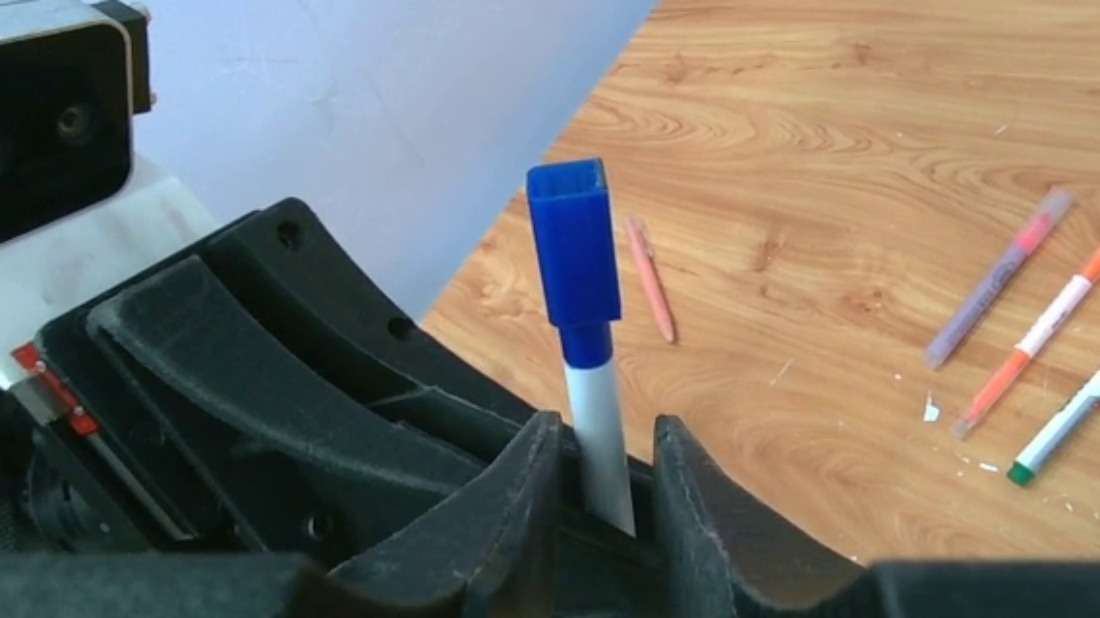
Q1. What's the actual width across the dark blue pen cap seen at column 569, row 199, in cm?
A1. 1.1

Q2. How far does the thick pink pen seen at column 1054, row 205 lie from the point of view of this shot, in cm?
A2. 40.3

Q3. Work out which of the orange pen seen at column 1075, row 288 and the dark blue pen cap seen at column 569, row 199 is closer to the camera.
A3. dark blue pen cap

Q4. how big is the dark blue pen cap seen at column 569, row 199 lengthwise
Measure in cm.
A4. 3.4

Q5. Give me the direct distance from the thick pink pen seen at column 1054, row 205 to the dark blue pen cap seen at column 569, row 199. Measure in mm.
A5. 386

